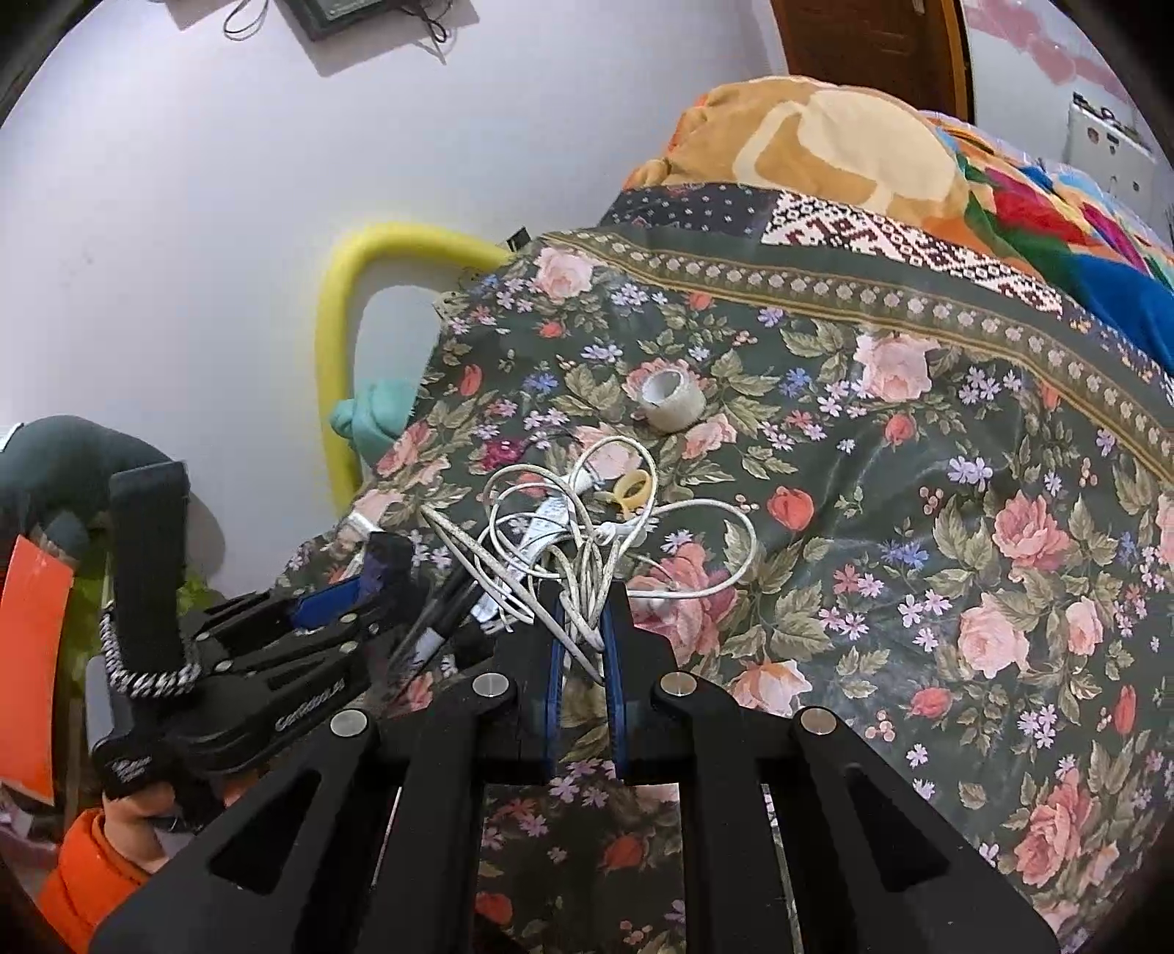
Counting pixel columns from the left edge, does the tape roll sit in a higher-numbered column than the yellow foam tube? yes
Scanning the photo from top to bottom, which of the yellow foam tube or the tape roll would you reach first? the yellow foam tube
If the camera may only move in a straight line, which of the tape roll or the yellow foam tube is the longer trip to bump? the yellow foam tube
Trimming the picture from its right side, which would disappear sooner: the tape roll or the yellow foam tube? the tape roll
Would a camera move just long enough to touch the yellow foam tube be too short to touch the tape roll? no
